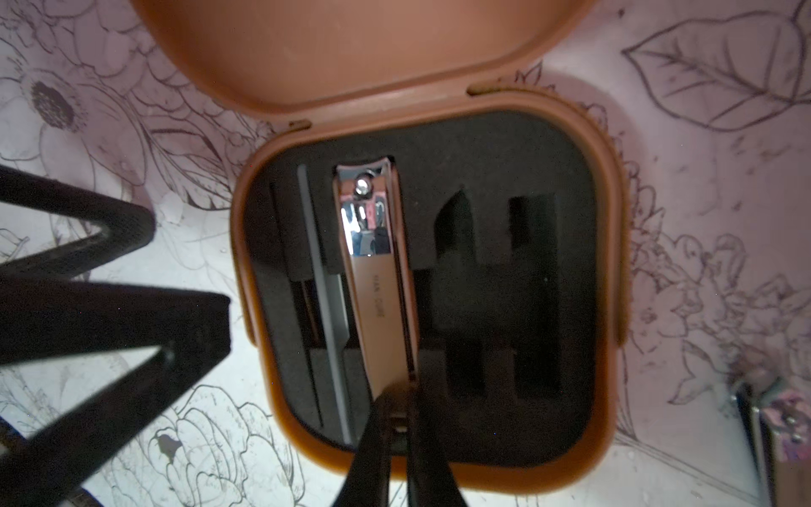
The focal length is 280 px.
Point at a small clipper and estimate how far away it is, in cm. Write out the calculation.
Pixel: (364, 185)
Edge pixels: (363, 164), (393, 389)
Span in pixels = sqrt((393 - 363)^2 + (389 - 164)^2) = 227 px
Actual span: about 6.6 cm
Distance = focal length * actual span / span in pixels = 280 * 6.6 / 227 = 8.1 cm
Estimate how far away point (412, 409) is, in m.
0.084
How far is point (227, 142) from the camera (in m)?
0.105
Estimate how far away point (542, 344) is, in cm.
8.8
